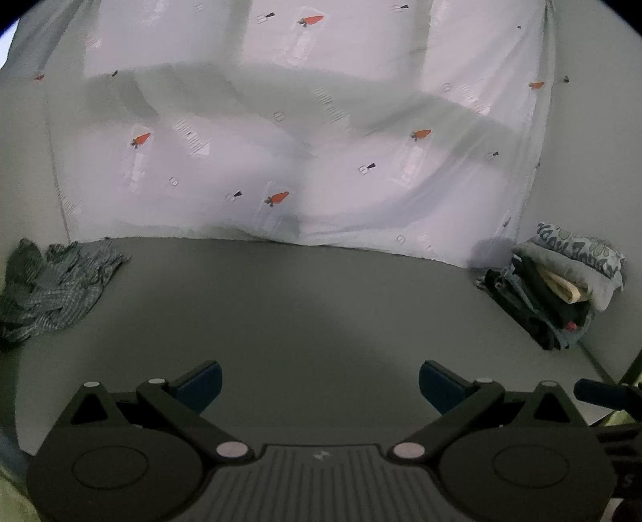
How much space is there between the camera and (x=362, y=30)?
647 millimetres

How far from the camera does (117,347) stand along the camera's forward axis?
43.9cm

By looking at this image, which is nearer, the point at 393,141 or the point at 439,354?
the point at 439,354

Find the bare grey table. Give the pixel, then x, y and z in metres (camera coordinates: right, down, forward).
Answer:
(321, 313), at (0.013, 0.068, 0.631)

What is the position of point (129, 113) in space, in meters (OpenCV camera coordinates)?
(-0.609, -0.549, 0.708)

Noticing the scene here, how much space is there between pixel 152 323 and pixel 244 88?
0.699 metres

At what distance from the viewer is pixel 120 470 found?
0.139 ft

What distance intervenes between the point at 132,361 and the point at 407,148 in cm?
91.3

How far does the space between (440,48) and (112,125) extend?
3.613 feet

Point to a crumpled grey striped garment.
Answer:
[52,289]

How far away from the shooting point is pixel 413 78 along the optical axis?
2.365 ft

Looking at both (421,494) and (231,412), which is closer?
(421,494)

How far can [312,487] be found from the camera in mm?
47

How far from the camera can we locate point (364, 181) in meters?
0.883

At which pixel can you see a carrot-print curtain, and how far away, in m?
(305, 133), 0.805 m

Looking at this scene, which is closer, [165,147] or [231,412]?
[231,412]

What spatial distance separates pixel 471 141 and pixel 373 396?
0.863 metres

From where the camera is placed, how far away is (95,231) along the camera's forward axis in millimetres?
877

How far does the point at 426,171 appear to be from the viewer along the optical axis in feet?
2.836

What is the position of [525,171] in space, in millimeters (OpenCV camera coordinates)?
(781, -410, 842)
